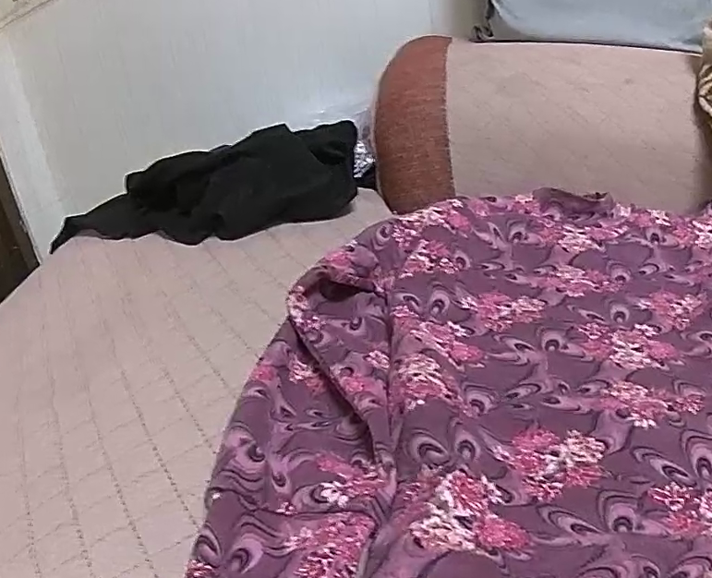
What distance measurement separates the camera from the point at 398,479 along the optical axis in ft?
0.865

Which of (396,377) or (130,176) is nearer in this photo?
(396,377)

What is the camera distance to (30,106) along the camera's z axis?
1115 mm

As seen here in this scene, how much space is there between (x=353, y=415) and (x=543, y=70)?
1.773ft

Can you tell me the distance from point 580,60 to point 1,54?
3.826ft

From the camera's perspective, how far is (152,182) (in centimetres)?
71.0

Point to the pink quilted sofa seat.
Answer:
[30, 452]

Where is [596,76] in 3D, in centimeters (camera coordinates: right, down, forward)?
(28.6, -28.5, 63.8)

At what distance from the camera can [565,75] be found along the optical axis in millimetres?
647

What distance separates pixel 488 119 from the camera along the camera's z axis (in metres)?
0.658

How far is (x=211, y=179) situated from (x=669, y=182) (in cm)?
54.1

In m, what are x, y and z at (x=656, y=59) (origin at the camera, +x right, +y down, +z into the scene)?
(0.375, -0.331, 0.637)

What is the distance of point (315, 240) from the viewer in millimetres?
580

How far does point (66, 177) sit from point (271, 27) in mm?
576

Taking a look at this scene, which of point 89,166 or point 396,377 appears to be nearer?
point 396,377

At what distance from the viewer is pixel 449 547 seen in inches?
8.35

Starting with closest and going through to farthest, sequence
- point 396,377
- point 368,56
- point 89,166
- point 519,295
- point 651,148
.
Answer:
1. point 396,377
2. point 519,295
3. point 651,148
4. point 368,56
5. point 89,166

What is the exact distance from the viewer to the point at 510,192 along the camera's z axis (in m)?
0.667
